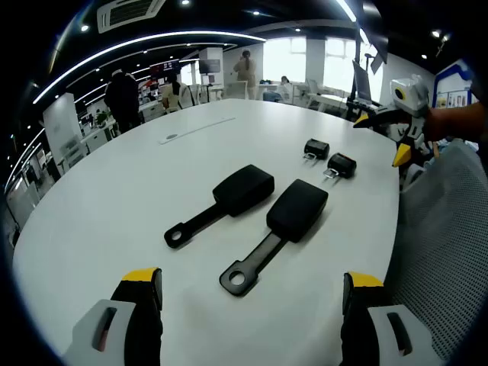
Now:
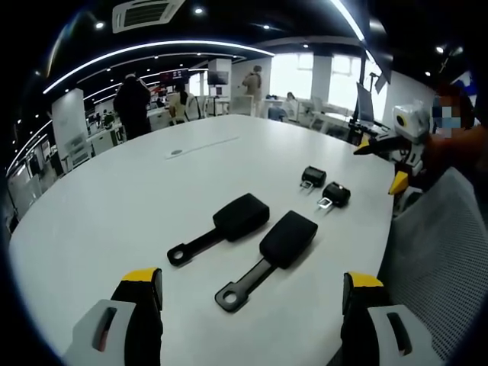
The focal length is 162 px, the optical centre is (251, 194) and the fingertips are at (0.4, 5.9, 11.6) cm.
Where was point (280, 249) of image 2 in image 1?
[290, 221]
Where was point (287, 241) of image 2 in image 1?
[297, 211]
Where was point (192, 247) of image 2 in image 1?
[191, 226]
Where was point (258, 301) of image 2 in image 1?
[270, 280]
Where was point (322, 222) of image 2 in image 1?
[331, 191]
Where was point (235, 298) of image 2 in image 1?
[243, 279]
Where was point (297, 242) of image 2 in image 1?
[307, 211]
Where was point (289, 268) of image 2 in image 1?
[301, 241]
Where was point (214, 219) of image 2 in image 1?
[214, 194]
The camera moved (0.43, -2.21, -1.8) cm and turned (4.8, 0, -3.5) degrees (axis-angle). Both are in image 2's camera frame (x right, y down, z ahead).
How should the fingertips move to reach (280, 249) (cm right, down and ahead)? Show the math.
Same point in image 1: (290, 221)
Lens distortion: too large to triangulate
Estimated depth ≈ 18.3 cm
Right of the camera ≈ 3.5 cm
Down from the camera ≈ 6.5 cm
Offset = (right, down, depth) - fingertips = (3.5, 6.5, 18.3) - (0.4, 5.9, 11.6) = (3.1, 0.6, 6.7) cm
Would the fingertips close on that exact spot? no
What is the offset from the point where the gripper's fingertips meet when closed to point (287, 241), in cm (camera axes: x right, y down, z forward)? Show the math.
Same point in image 1: (297, 211)
Lens distortion: too large to triangulate
Estimated depth ≈ 18.9 cm
Right of the camera ≈ 4.4 cm
Down from the camera ≈ 5.7 cm
Offset = (right, down, depth) - fingertips = (4.4, 5.7, 18.9) - (0.4, 5.9, 11.6) = (4.0, -0.2, 7.3) cm
Would the fingertips close on that exact spot? no
